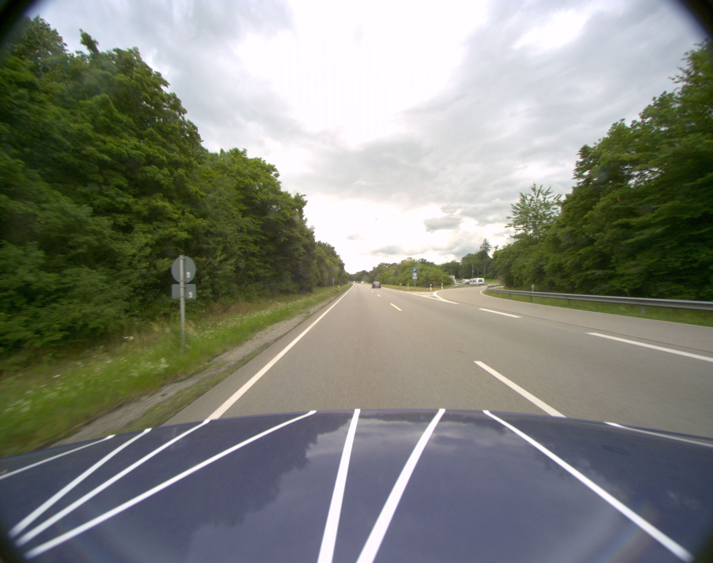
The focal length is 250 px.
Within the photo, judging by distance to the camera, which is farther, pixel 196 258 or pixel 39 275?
pixel 196 258

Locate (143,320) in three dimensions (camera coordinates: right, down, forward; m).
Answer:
(-8.02, 1.36, 9.37)

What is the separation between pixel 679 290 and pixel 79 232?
23289 mm

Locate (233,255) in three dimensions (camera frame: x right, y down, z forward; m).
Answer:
(-7.00, -1.63, 14.09)

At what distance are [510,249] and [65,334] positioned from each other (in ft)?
121

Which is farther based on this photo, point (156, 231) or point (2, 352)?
point (156, 231)

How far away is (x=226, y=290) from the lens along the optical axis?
13352 millimetres

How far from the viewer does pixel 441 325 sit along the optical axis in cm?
881

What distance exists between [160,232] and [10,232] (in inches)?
161

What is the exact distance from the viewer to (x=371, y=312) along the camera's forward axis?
522 inches

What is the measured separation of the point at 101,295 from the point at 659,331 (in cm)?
1697

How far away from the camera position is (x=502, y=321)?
9501 millimetres

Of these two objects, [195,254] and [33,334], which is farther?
[195,254]

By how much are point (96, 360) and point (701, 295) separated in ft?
75.9

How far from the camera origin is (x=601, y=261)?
15.4m

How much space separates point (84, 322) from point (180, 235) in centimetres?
462

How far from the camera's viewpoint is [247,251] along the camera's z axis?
54.8 feet

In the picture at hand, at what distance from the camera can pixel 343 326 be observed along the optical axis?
925 cm

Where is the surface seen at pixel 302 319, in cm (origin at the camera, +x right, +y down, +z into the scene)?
(-264, 166, 1200)

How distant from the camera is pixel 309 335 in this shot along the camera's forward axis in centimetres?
791

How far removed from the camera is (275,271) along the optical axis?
21740 mm

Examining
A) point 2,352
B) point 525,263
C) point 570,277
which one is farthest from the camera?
point 525,263

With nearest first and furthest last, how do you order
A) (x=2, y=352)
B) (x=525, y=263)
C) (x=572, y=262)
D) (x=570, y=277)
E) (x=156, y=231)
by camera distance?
(x=2, y=352), (x=156, y=231), (x=572, y=262), (x=570, y=277), (x=525, y=263)
